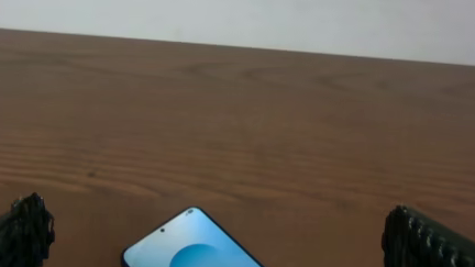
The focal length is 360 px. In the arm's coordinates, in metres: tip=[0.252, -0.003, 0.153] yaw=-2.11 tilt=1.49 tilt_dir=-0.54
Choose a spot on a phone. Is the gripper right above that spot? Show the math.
Phone: at (188, 262)
Going straight down, the gripper lands: below the image
Error right in the image ≈ -0.008 m
Error up in the image ≈ 0.095 m
Image right, in the arm's axes = (cos(yaw), sin(yaw)) = (cos(-2.11), sin(-2.11)) = (-0.513, -0.858)
Image up, in the arm's axes = (-sin(yaw), cos(yaw)) = (0.858, -0.513)
Move = error right × image right + error up × image up = -0.008 × (-0.513, -0.858) + 0.095 × (0.858, -0.513) = (0.086, -0.042) m
Target = tip + move = (0.252, -0.003) + (0.086, -0.042) = (0.338, -0.045) m
Distance to move = √(0.086² + (-0.042)²) = 0.096 m
Lined up (within 0.02 m)? 0.096 ≥ 0.02, so no
